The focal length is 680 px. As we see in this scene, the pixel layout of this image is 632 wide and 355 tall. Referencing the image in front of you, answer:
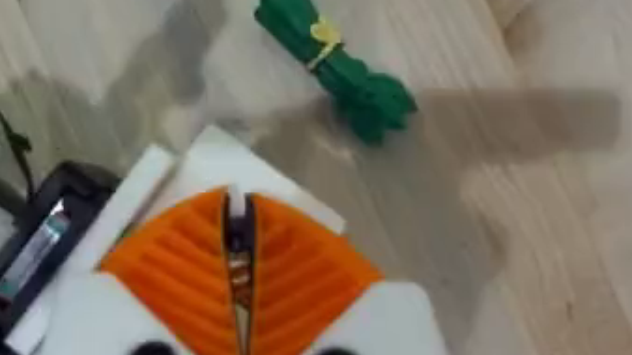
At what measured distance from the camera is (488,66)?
1.179ft

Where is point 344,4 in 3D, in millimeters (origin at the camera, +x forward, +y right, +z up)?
(361, 14, 90)

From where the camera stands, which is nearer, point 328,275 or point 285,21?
point 328,275

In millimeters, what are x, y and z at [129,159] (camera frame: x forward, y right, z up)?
(376, -105, 10)

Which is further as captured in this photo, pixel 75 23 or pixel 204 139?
pixel 75 23

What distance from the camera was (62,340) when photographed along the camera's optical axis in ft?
0.45

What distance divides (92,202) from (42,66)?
0.22 m

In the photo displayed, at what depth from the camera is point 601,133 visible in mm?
360

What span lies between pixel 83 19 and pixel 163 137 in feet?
0.26

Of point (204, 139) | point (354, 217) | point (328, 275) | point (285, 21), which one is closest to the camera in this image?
point (328, 275)

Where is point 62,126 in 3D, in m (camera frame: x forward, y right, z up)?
(0.377, -0.145, 0.030)

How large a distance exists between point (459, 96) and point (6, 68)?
25.1 centimetres

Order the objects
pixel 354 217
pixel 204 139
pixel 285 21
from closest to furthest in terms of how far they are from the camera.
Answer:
pixel 204 139, pixel 285 21, pixel 354 217

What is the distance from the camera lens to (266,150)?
37.1cm

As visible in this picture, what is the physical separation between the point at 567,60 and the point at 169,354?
283 mm

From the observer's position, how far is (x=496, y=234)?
36.7 centimetres

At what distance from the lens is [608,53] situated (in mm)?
356

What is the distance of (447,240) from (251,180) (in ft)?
0.62

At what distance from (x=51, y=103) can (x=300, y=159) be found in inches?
5.74

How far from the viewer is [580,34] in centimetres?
35.6

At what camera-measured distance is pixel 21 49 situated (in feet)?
1.23

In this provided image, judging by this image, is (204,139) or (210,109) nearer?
(204,139)

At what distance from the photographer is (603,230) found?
1.195 ft
